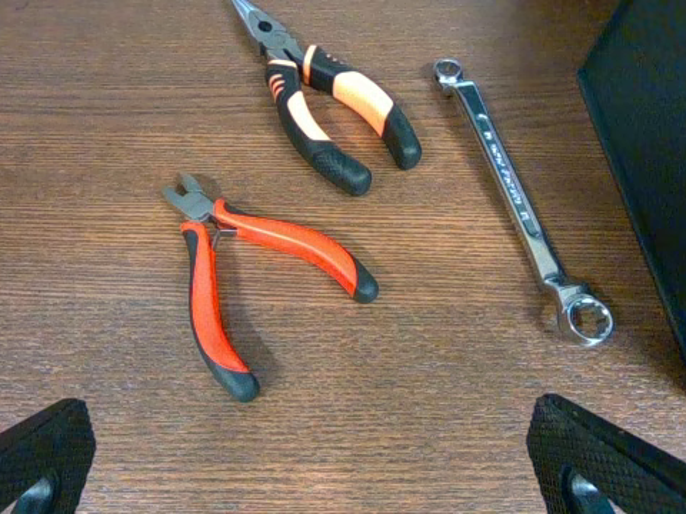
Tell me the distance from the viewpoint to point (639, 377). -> Roughly 190 millimetres
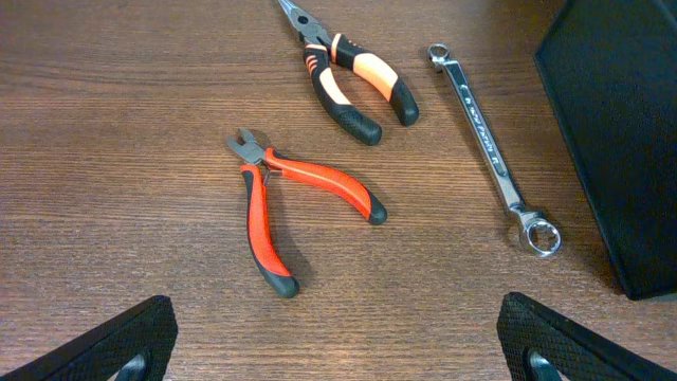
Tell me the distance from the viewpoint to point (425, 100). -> Roughly 241 millimetres
